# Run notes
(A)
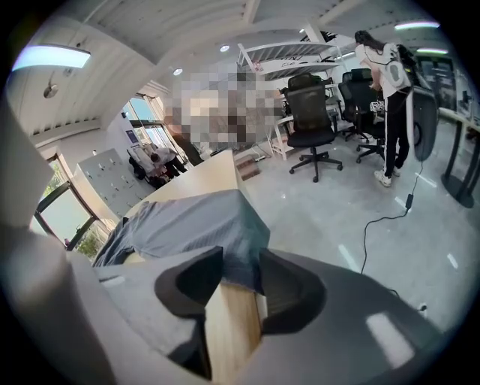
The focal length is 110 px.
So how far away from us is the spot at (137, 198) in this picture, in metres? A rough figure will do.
1.8
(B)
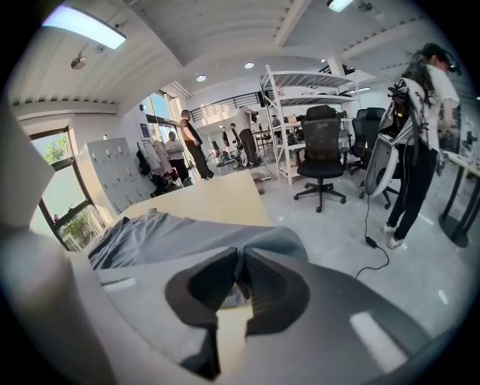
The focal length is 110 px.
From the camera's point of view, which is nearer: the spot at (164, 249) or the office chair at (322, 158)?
spot at (164, 249)
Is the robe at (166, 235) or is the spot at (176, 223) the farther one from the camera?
spot at (176, 223)
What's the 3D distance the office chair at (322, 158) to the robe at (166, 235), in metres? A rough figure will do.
1.7
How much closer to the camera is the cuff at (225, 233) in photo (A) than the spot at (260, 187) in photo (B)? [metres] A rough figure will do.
1.9
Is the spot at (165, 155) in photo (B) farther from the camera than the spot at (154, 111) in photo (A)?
No.
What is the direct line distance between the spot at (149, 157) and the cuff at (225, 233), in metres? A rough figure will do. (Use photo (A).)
3.5
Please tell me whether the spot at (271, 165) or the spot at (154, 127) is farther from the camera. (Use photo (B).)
spot at (154, 127)
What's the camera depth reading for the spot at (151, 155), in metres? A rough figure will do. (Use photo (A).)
2.5
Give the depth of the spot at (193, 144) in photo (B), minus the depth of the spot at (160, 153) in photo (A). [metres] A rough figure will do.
-0.7
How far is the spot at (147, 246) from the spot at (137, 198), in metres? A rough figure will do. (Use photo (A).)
2.5
